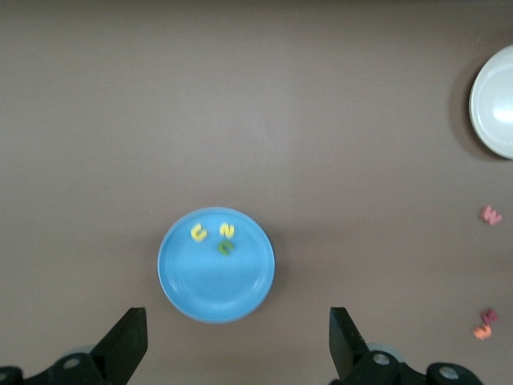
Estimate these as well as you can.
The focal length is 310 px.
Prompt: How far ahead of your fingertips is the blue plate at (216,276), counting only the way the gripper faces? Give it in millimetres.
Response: Only counting the approach direction, the blue plate at (216,276) is forward of the fingertip plane by 377 millimetres.

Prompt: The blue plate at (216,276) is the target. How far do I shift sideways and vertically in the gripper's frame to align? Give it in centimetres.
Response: In the gripper's own frame, pointing the fingers straight at the blue plate at (216,276) calls for a shift of 6.5 centimetres left and 11.3 centimetres down.

